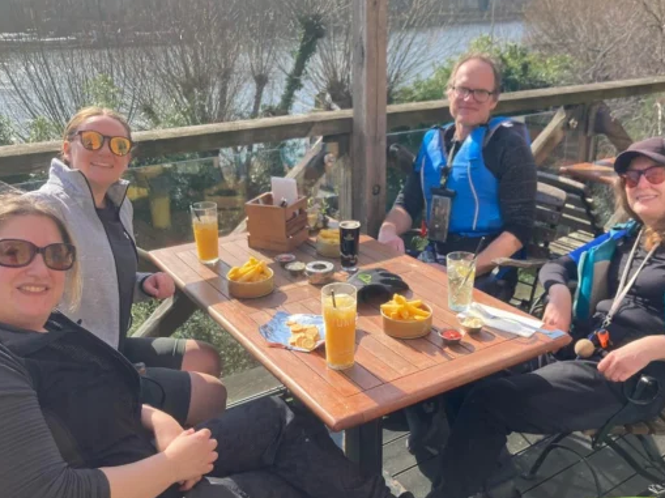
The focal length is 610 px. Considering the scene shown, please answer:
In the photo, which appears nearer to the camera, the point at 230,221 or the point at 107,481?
the point at 107,481

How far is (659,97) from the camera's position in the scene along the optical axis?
273 inches

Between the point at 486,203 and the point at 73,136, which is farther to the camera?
the point at 486,203

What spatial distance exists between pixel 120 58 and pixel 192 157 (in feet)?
27.5

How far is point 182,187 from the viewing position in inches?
116

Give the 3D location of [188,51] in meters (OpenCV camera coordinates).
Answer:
(-2.48, -3.42, 10.79)

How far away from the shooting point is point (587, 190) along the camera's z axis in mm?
3188

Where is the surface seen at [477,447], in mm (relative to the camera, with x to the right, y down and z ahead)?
(469, 641, 1958)

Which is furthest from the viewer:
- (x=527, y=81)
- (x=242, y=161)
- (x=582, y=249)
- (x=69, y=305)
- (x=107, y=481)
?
(x=527, y=81)

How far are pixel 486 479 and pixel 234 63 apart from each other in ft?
34.0

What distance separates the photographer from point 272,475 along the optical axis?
165 cm

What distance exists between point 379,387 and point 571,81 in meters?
12.7

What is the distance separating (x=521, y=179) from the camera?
260 cm

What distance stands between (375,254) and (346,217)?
2.74ft

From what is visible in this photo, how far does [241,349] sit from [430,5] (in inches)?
423

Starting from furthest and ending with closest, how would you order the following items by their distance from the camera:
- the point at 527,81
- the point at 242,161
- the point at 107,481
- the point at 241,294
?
1. the point at 527,81
2. the point at 242,161
3. the point at 241,294
4. the point at 107,481

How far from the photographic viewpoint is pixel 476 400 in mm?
1980

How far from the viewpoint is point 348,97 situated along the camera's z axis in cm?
1174

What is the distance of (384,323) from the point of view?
1.77m

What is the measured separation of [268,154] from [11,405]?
2103 mm

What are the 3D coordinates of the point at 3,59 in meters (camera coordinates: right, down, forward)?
(-5.32, -3.07, 10.26)

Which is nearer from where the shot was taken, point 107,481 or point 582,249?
point 107,481

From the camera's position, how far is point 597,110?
13.0 ft
